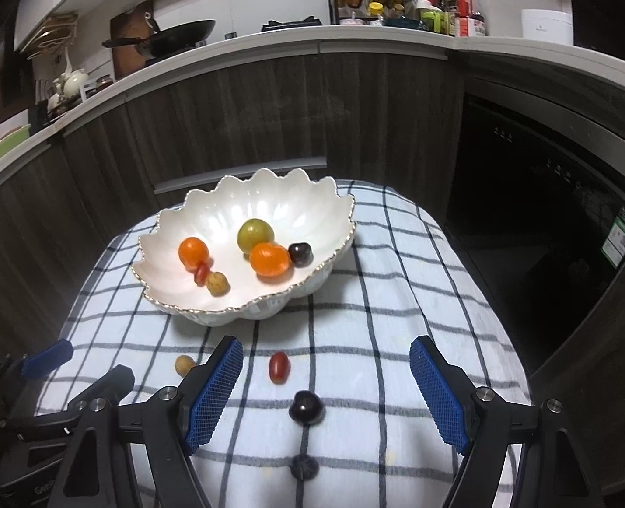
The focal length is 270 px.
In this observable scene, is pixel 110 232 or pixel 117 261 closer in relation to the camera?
pixel 117 261

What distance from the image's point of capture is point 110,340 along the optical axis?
26.2cm

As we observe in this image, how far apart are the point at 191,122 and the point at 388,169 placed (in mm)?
598

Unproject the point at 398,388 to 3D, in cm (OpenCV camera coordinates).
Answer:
(7.2, 11.4, 20.0)

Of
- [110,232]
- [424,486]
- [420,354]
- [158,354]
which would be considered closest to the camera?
[420,354]

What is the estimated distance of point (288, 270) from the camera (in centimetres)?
32.4

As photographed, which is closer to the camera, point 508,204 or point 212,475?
point 212,475

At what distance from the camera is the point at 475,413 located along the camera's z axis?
0.06 m

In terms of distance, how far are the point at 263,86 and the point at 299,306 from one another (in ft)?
1.97

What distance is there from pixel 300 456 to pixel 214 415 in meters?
0.12

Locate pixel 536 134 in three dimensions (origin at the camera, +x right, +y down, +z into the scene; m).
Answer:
(0.419, -0.234, 0.342)

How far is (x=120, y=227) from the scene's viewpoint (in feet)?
2.83

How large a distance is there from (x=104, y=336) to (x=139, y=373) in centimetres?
9.6

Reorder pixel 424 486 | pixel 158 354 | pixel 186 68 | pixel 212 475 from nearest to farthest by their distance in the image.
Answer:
1. pixel 424 486
2. pixel 212 475
3. pixel 158 354
4. pixel 186 68

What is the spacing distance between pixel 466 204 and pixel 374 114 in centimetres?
36.9

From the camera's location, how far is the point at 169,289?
11.65 inches

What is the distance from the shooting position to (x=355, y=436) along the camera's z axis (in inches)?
6.85

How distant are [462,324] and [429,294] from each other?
0.05 m

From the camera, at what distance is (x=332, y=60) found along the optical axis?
1.841ft

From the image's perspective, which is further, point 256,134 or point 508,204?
point 256,134

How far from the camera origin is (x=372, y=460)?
0.16 meters

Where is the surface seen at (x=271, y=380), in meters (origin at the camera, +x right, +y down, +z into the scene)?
(-0.037, 0.111, 0.219)

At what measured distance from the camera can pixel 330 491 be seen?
0.461ft
